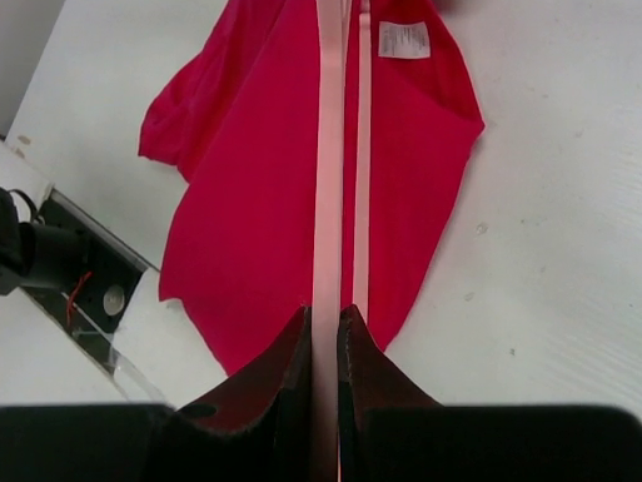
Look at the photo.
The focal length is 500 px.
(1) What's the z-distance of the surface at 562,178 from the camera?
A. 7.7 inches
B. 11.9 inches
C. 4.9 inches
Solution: B
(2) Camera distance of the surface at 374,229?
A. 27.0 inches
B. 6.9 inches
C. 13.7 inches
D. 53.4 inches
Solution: C
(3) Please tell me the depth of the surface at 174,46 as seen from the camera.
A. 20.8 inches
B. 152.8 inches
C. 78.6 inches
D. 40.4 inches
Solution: A
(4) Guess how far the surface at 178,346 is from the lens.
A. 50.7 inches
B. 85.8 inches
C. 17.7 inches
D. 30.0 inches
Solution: C
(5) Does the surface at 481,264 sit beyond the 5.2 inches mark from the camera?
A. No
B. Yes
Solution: B
